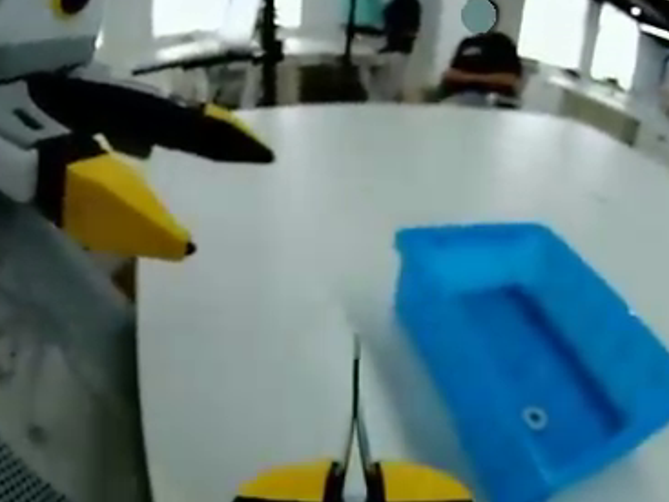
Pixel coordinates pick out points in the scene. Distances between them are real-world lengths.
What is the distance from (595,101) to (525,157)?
2554mm

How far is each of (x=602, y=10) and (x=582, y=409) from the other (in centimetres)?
614.5

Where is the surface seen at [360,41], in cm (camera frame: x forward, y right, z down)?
(204.5, 13.9, -124.7)

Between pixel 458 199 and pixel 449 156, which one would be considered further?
pixel 449 156

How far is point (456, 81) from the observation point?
195.8 cm

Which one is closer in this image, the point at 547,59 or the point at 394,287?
the point at 394,287

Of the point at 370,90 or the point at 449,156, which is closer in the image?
the point at 449,156

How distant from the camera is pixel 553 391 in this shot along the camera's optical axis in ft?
0.634

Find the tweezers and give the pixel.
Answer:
(354, 406)

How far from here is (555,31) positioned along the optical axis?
3827 mm

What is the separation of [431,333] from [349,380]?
0.052 meters

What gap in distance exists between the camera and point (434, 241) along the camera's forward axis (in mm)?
240

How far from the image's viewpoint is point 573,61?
4.105m

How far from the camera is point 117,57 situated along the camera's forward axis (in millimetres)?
3175

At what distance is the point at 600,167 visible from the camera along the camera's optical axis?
1.956 ft

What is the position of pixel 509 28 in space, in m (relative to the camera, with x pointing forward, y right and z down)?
(3.149, 1.736, -2.291)

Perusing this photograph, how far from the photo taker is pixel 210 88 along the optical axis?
80.72 inches

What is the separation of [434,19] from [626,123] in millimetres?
2550
